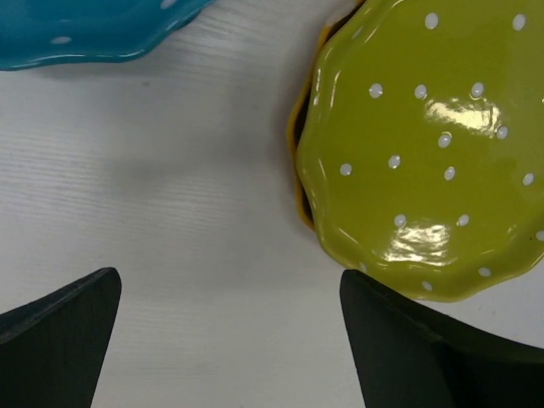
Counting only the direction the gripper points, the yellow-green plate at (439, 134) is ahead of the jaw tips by 10 cm.
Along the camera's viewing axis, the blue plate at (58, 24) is 15 cm out.
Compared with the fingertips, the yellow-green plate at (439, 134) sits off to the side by 11 cm to the right.
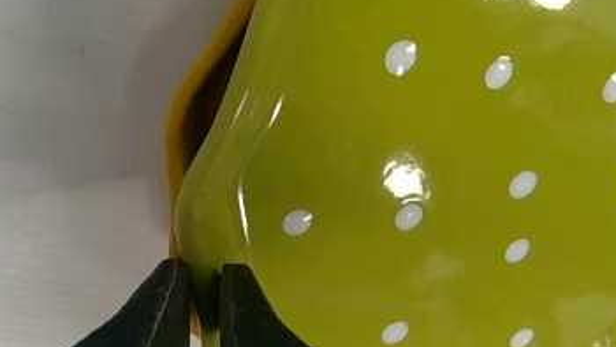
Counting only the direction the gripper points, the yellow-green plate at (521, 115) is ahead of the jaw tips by 3 cm.
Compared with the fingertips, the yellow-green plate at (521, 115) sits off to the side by 7 cm to the right.
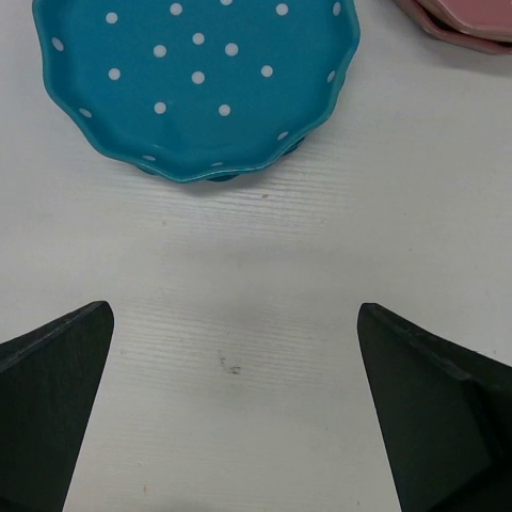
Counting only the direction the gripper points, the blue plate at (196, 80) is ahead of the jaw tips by 17 cm.
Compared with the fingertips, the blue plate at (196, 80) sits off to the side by 3 cm to the left.
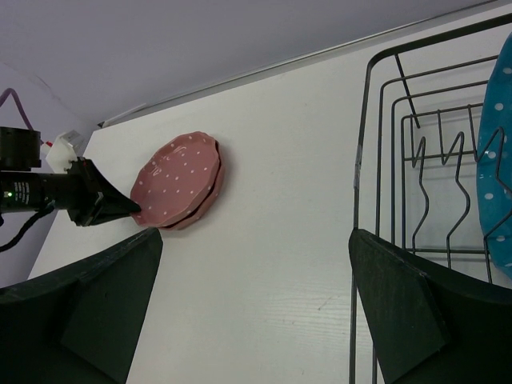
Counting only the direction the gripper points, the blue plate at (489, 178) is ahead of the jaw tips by 12 cm.
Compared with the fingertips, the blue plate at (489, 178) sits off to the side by 22 cm to the right.
